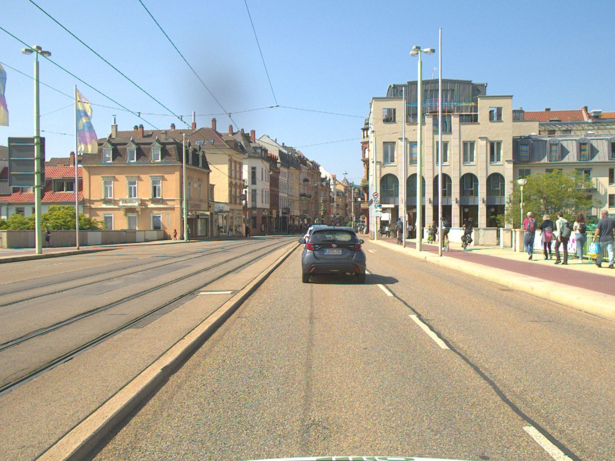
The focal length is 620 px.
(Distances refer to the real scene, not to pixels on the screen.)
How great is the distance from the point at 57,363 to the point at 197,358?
1.46m

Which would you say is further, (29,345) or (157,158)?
(157,158)

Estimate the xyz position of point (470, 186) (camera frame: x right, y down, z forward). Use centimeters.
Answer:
(1766, -453, 6664)

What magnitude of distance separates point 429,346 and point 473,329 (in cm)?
168

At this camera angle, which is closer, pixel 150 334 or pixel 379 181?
pixel 150 334

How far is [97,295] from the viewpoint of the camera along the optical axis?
1308cm

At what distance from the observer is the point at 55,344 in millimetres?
7732

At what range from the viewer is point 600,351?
25.2 feet

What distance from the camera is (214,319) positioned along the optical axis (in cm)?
960

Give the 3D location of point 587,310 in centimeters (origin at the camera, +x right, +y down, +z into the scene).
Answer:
(521, 142, 1135)

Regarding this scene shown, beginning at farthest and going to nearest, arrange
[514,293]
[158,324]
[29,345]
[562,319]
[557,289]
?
[514,293] → [557,289] → [562,319] → [158,324] → [29,345]

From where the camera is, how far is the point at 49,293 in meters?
13.9

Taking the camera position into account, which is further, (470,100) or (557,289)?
(470,100)

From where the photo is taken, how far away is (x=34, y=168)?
34.8m

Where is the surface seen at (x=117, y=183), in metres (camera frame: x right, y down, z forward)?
(-21.37, -5.02, 70.69)

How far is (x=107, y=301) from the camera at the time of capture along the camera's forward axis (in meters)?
12.1

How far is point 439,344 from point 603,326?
3278mm

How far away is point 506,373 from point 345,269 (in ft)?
32.4

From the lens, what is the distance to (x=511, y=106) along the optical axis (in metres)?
65.7

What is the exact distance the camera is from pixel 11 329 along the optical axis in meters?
8.87

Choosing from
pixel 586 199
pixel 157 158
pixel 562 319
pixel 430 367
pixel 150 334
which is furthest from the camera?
pixel 157 158

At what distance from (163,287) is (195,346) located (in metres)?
7.74

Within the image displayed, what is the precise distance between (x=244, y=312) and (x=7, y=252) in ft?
99.4
